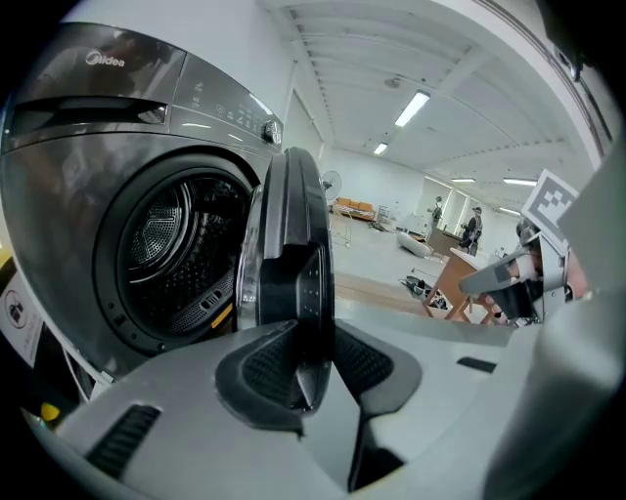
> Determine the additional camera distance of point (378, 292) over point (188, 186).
2.4 ft.
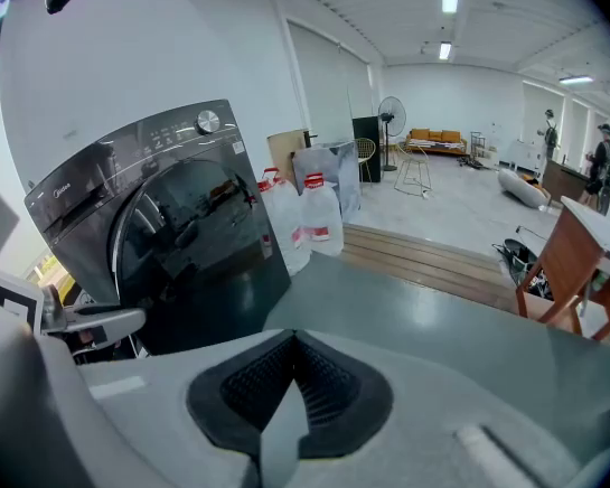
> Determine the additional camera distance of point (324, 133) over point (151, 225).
6.2 ft.
